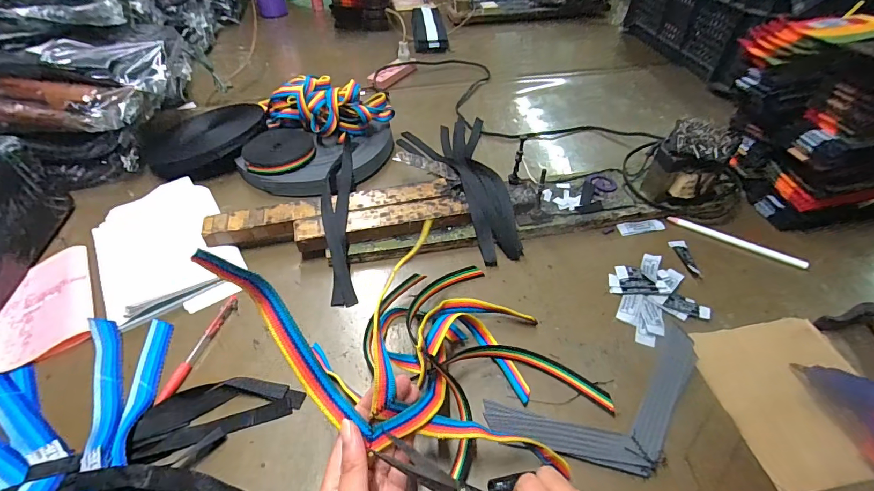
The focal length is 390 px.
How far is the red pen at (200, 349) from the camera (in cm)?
42.4
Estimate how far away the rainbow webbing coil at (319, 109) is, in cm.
65.8
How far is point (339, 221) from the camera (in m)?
0.53
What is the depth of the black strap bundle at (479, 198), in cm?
60.2
